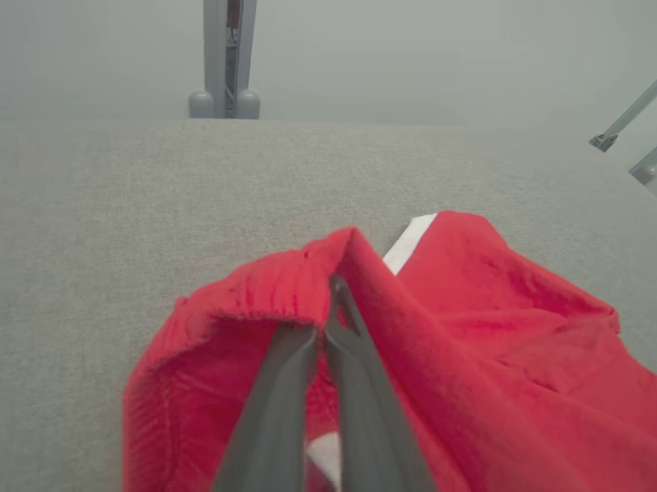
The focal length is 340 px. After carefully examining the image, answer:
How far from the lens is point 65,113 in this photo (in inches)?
19.02

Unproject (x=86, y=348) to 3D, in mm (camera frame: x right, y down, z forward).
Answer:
(-111, 47, 148)

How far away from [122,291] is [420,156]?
0.284m

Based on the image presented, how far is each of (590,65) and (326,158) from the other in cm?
78.6

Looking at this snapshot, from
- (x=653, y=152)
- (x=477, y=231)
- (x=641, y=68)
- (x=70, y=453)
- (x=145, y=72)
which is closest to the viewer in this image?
(x=70, y=453)

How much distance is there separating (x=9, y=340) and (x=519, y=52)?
84.6cm

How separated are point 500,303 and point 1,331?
27.4 cm

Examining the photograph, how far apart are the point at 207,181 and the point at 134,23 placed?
0.354 meters

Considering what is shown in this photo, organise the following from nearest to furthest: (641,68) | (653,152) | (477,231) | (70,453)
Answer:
1. (70,453)
2. (477,231)
3. (641,68)
4. (653,152)

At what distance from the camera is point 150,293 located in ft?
0.564

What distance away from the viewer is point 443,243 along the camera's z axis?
0.765ft

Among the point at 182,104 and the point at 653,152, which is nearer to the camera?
the point at 182,104

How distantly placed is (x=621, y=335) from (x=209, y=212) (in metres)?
0.316

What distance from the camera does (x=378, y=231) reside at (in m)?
0.244

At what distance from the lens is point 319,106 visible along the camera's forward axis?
2.071 feet

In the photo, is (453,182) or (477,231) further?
(453,182)

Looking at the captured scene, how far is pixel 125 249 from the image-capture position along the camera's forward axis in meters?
0.186

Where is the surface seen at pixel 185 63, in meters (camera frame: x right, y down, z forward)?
(-0.210, -0.269, 0.494)

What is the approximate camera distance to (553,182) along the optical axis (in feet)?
1.247

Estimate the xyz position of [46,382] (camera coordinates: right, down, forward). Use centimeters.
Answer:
(-12.1, 5.8, 13.5)

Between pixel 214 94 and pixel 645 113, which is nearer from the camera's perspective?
pixel 214 94

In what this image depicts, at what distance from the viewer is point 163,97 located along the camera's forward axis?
0.521 metres

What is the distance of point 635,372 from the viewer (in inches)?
7.89
